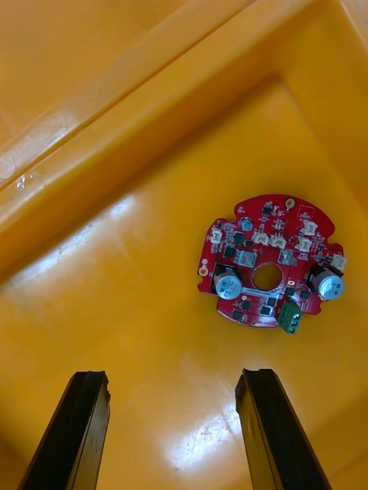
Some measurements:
Estimate the camera's range to the green terminal block. Round it. Spell it out.
Answer: Nineteen centimetres.
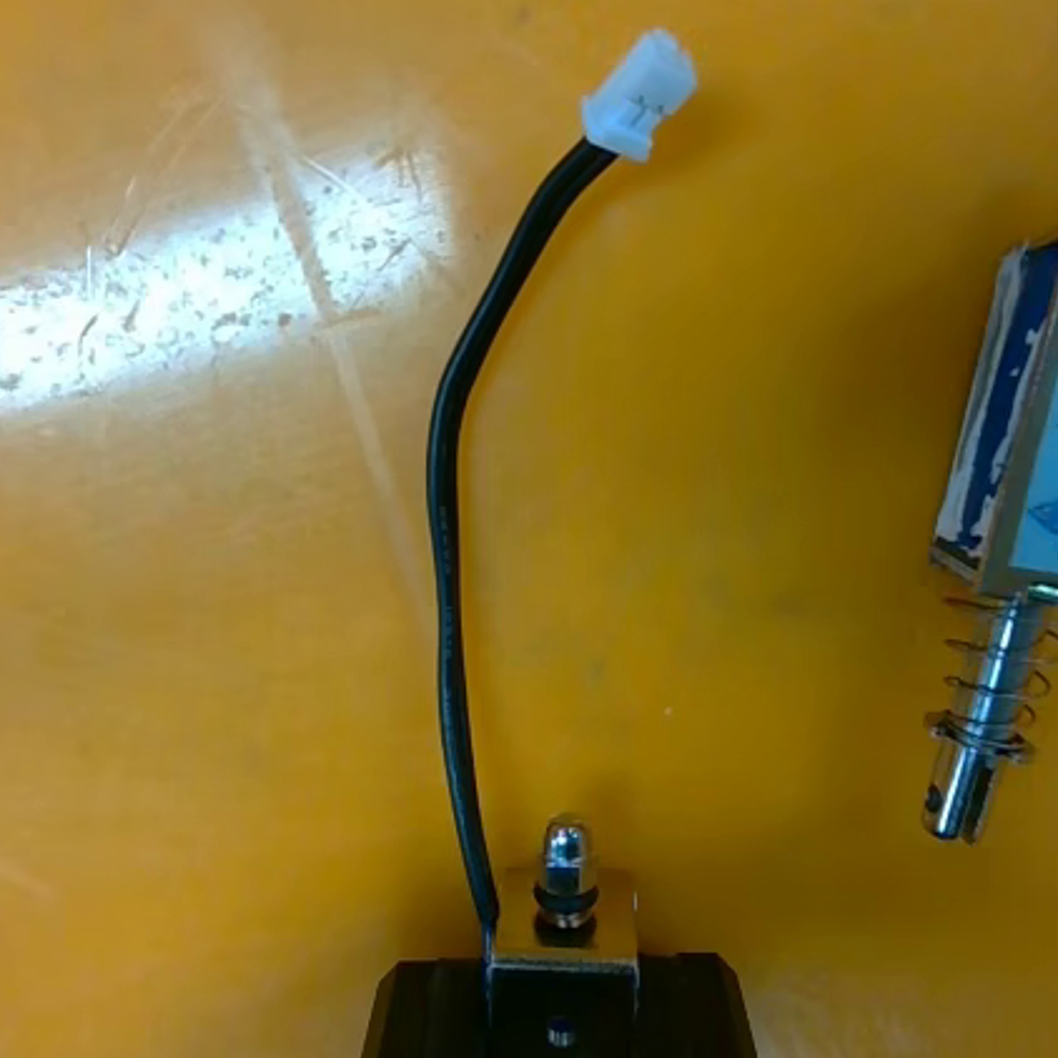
Estimate the camera's range to the white connector seen at x=655, y=76. Round it. Spell it out.
Answer: Eight centimetres.
